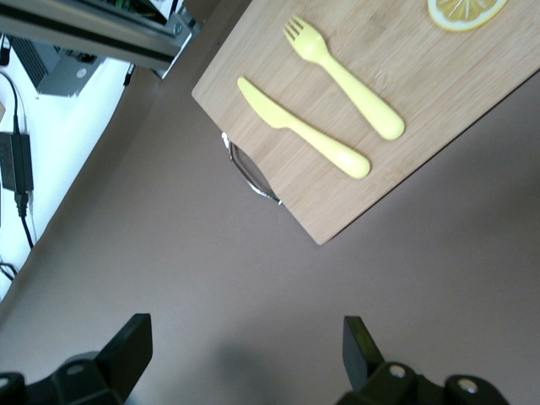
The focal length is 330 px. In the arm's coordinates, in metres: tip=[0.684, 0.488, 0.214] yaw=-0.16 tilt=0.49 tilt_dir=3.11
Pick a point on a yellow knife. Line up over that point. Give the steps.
Yellow knife: pixel (346, 158)
Where the gripper would land: (352, 228)
Gap right in the picture ≈ -0.003 m
Gap up in the picture ≈ 0.075 m
Picture right, in the arm's axes = (cos(yaw), sin(yaw)) = (cos(-0.16), sin(-0.16)) = (0.987, -0.159)
Picture up, in the arm's axes = (-sin(yaw), cos(yaw)) = (0.159, 0.987)
Move = gap right · picture right + gap up · picture up = -0.003 · (0.987, -0.159) + 0.075 · (0.159, 0.987) = (0.009, 0.075) m
Target = tip + move = (0.684, 0.488) + (0.009, 0.075) = (0.693, 0.563) m
Length of the move = √(0.009² + 0.075²) = 0.076 m
Lined up to begin with (within 0.02 m)? 0.076 ≥ 0.02, so no
